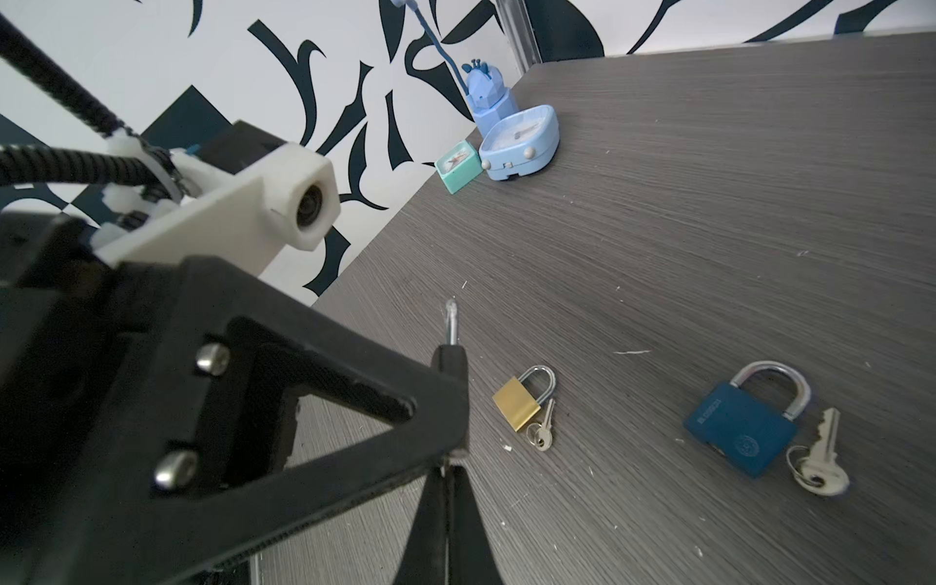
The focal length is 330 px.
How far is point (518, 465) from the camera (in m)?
0.25
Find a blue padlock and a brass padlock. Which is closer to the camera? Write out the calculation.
Blue padlock: at (732, 423), depth ≈ 18.4 cm
Brass padlock: at (518, 405), depth ≈ 26.1 cm
Comparison: 18.4 < 26.1
Answer: blue padlock
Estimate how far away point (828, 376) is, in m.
0.18
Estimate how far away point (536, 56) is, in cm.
61.7
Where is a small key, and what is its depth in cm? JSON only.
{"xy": [824, 478], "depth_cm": 16.3}
